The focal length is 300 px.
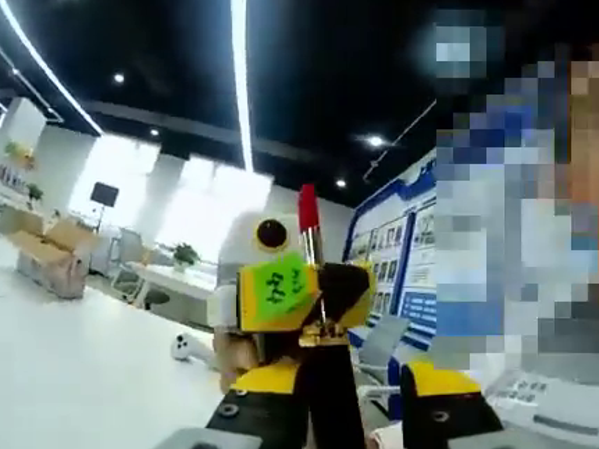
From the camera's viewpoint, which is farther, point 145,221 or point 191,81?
point 145,221

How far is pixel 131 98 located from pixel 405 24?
4.349 meters

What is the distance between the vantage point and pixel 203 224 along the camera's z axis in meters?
5.221

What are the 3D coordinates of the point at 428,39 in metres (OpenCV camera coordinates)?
(1.021, -1.588, 1.946)

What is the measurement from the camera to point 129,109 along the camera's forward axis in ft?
14.462

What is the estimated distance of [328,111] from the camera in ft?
11.156

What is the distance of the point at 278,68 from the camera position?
2.871 metres

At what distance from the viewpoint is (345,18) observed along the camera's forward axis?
203.3 centimetres

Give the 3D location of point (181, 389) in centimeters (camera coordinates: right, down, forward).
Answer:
(-22.7, 29.1, 43.8)

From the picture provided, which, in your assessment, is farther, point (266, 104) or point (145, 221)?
point (145, 221)

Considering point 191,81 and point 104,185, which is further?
point 104,185

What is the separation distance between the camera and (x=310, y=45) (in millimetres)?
2437

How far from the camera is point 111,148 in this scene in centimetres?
529.3

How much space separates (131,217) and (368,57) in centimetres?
489.7

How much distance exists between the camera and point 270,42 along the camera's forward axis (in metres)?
2.508

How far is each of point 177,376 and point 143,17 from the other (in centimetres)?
348.1

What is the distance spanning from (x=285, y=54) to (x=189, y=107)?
6.938 ft

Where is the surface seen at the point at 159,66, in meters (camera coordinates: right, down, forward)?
(-1.967, -2.039, 3.164)

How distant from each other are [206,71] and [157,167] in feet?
9.484

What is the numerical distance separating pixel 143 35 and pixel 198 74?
3.107 feet

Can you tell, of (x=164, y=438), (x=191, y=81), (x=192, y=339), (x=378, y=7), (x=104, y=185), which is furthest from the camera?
(x=104, y=185)

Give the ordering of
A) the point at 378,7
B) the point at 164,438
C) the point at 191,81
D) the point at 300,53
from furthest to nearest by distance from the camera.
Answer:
the point at 191,81, the point at 300,53, the point at 378,7, the point at 164,438

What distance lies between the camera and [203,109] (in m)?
4.040
